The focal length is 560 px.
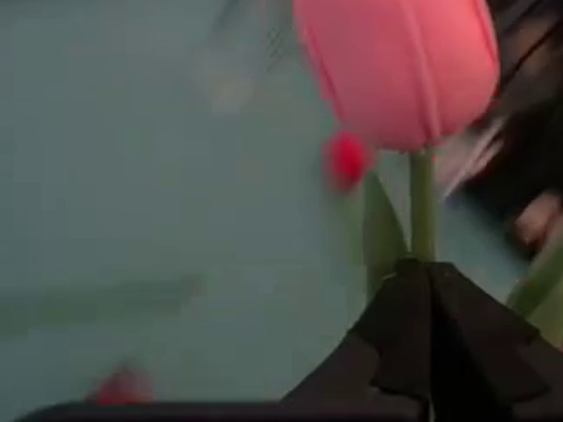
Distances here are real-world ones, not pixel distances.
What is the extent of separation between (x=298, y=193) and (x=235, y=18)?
0.453ft

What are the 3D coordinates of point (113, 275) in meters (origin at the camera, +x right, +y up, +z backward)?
(-0.091, -0.035, -0.333)

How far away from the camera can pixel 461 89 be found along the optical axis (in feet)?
0.294

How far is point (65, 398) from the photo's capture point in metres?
0.287

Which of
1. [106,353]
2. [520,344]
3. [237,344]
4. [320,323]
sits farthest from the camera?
[320,323]

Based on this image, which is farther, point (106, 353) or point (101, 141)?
point (101, 141)

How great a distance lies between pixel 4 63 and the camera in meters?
0.381

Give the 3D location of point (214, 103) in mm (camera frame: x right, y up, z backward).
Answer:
(-51, 85, -454)

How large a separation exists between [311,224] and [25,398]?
21.7 centimetres

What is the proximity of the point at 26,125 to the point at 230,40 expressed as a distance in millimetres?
155

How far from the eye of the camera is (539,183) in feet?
1.522

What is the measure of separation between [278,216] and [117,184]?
11.2 centimetres

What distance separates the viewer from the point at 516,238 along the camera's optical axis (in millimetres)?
535

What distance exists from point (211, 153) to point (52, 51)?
123mm

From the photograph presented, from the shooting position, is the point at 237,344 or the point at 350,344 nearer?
the point at 350,344

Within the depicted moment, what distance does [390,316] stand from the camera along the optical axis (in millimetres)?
79

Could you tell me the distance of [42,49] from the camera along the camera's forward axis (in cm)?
40.2

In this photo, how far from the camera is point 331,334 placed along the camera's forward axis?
37.9 centimetres

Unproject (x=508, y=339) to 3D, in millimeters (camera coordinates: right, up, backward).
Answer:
(29, -17, -70)

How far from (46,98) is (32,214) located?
89mm

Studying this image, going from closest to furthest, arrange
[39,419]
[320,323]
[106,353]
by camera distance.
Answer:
[39,419]
[106,353]
[320,323]

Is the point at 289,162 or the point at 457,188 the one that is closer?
the point at 289,162

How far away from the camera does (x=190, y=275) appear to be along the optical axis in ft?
1.167
